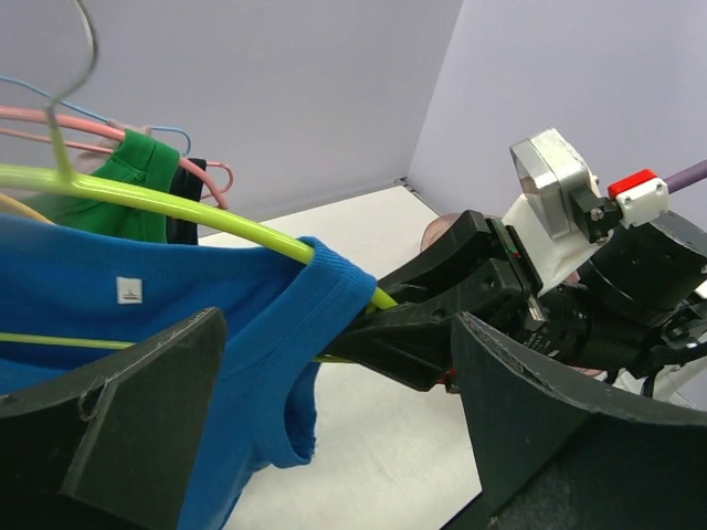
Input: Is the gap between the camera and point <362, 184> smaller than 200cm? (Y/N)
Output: Y
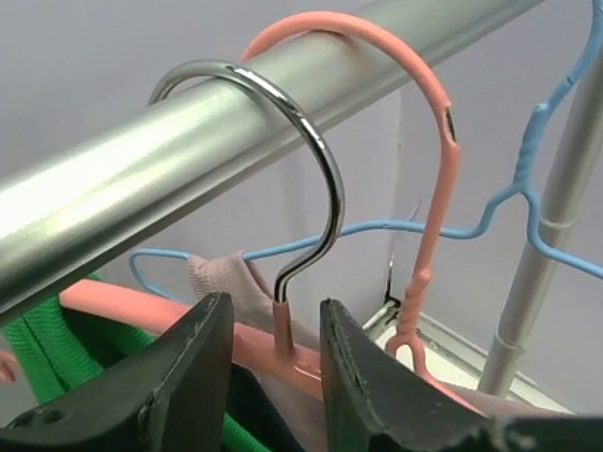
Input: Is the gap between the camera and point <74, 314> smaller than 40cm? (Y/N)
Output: Y
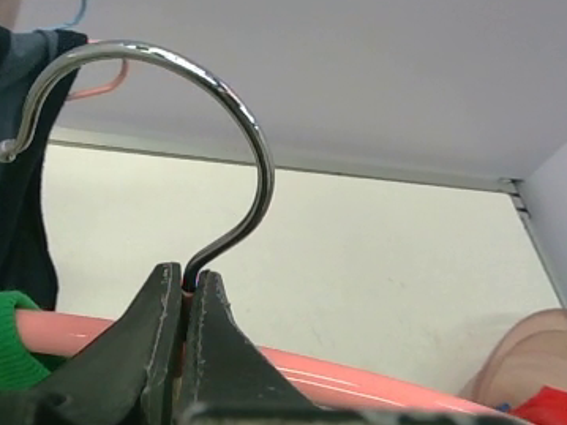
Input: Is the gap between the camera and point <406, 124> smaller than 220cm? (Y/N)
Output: Y
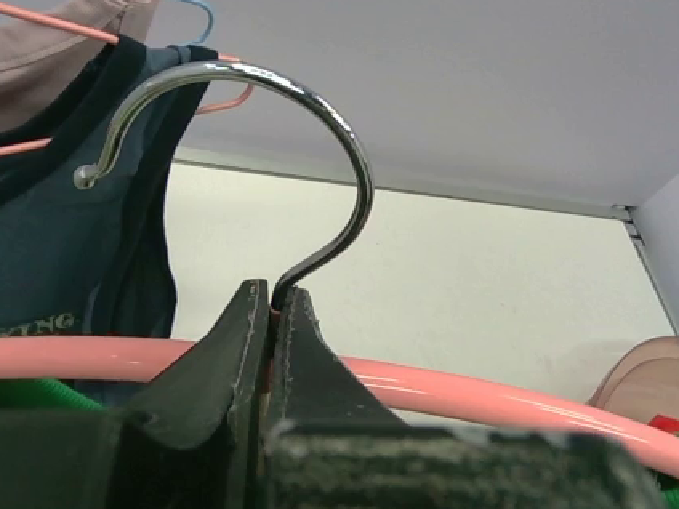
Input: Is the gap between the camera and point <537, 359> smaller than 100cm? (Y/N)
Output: Y
